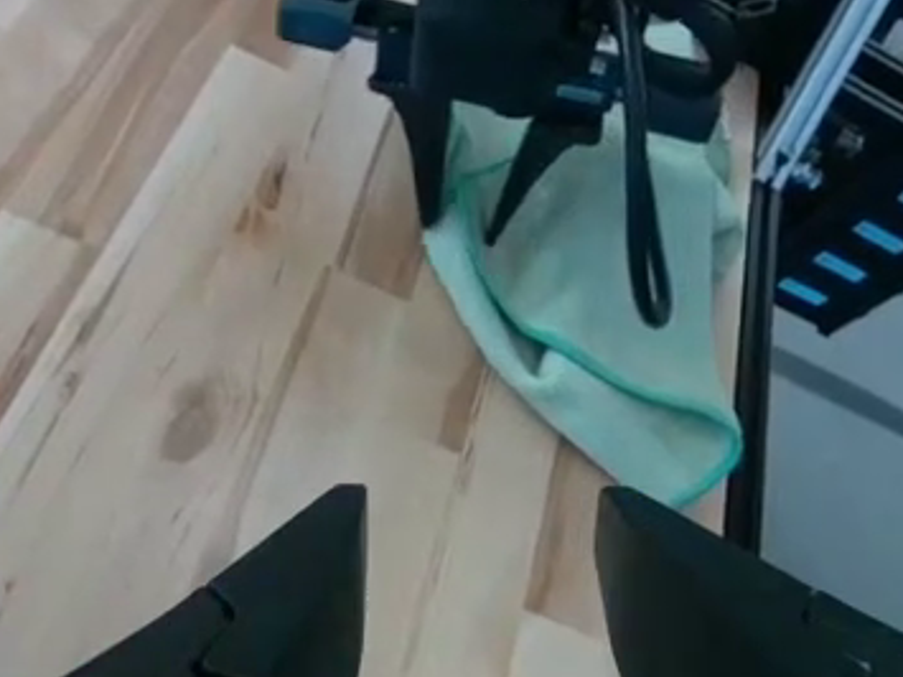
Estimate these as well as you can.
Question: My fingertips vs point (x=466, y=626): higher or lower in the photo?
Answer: higher

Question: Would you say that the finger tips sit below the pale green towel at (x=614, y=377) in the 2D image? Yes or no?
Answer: yes

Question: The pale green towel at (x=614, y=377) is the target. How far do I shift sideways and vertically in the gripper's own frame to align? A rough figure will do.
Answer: right by 8 cm and down by 7 cm

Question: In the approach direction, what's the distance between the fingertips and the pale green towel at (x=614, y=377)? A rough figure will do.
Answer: 27 cm

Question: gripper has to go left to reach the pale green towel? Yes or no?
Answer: no

